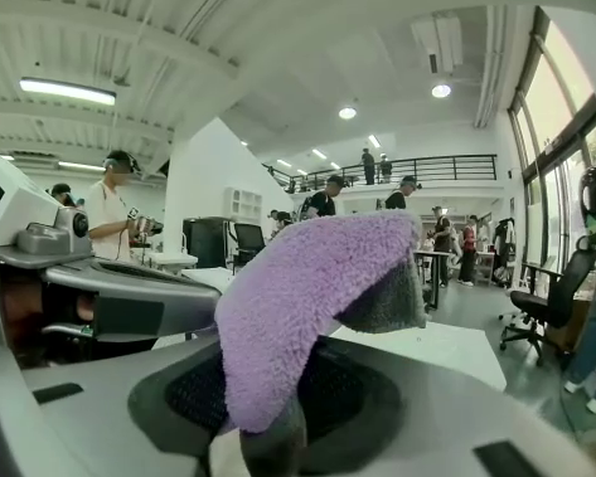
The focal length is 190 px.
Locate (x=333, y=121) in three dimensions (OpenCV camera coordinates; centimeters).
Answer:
(119.4, -369.4, 549.2)

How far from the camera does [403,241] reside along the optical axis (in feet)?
0.248

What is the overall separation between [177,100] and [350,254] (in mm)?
2900

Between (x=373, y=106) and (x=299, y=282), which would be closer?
(x=299, y=282)

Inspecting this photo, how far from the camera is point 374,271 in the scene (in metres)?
0.072

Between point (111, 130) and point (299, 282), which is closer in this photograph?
point (299, 282)

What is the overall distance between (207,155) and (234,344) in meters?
3.960

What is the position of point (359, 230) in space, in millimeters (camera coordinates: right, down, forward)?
(25, -3, 77)

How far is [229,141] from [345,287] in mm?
4548

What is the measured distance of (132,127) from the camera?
6.518ft

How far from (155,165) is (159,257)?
107.23 inches

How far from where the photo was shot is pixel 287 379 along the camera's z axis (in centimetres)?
6.6

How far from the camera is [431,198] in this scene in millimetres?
4815

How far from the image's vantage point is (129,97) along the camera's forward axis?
4.858 feet

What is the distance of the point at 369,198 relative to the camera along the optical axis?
225.71 inches

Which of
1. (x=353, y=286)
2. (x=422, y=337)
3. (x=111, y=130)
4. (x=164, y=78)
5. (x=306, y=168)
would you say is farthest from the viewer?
(x=306, y=168)

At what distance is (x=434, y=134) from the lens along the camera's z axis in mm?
4549

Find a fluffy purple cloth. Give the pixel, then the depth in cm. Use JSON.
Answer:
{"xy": [303, 290], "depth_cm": 6.9}
